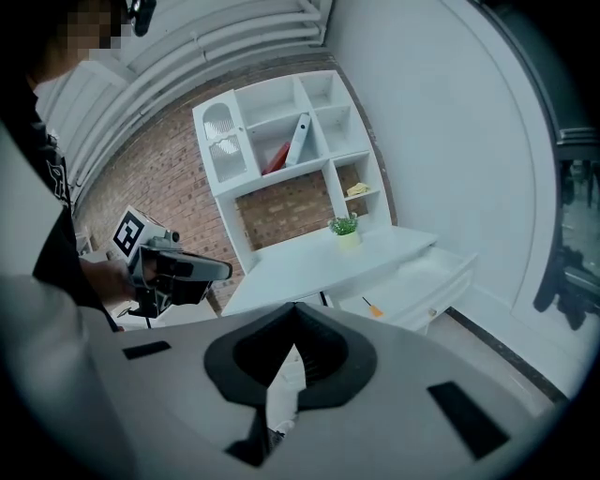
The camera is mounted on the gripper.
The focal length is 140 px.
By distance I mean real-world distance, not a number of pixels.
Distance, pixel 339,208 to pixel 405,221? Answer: approximately 65.8 centimetres
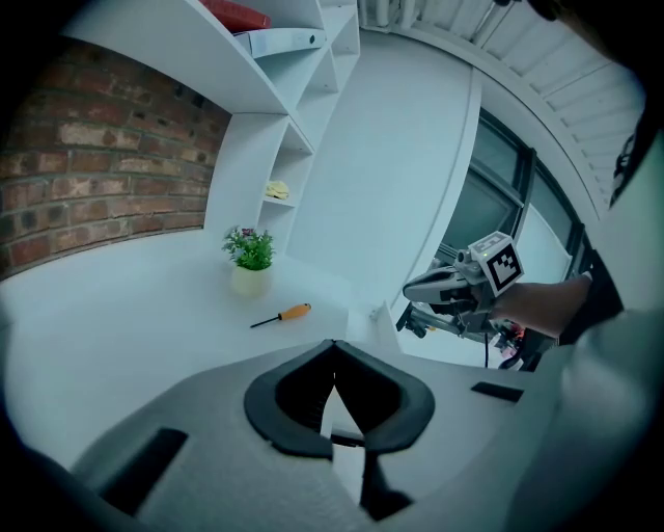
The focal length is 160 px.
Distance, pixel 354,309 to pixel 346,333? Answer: approximately 33.7 centimetres
